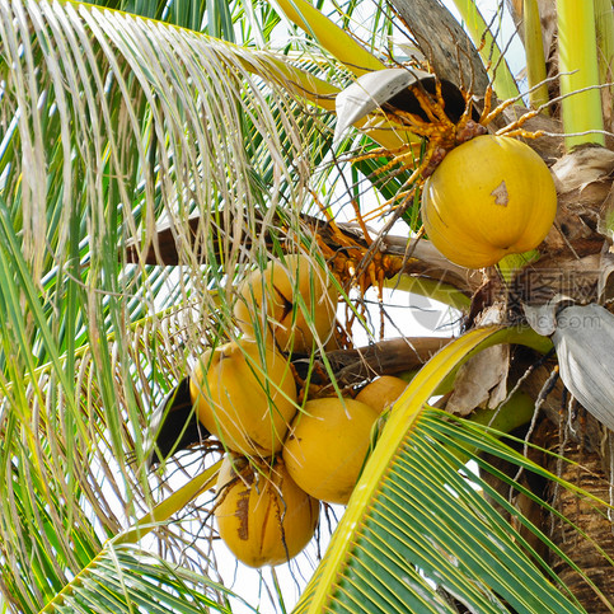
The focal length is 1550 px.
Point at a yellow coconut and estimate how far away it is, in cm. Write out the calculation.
Position in the image: (488, 201)
Edge pixels: (430, 239), (544, 165)
Span in the image = √((544 - 430)² + (239 - 165)²) = 136 px
Real span ≈ 20.5 cm
Distance from the camera = focal length · real span / span in the image = 1550 · 20.5 / 136 = 233.6 cm
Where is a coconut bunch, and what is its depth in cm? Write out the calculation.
Position in the image: (276, 418)
Edge pixels: (276, 563), (286, 256)
Span in the image = √((286 - 276)² + (563 - 256)²) = 307 px
Real span ≈ 50.2 cm
Distance from the camera = focal length · real span / span in the image = 1550 · 50.2 / 307 = 253.5 cm
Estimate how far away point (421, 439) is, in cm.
228.3
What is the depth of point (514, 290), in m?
2.580
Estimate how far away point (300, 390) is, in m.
2.587
